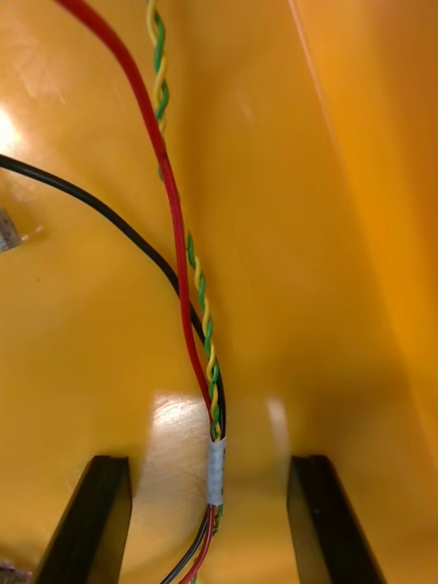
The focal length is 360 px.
- How far does the spot at pixel (181, 241) sit from the spot at pixel (354, 538)? Give it in millimeters.
- ~71mm
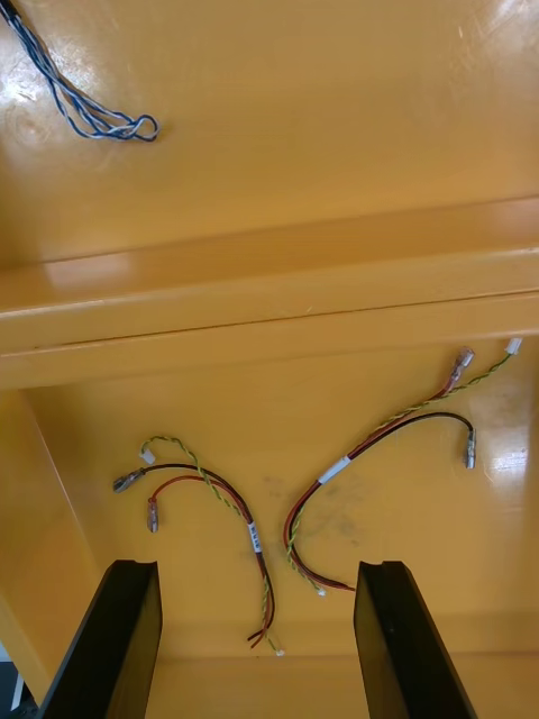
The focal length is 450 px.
- How far does the spot at pixel (440, 557) sit from the spot at pixel (112, 57)? Give it in millimeters.
- ~312mm
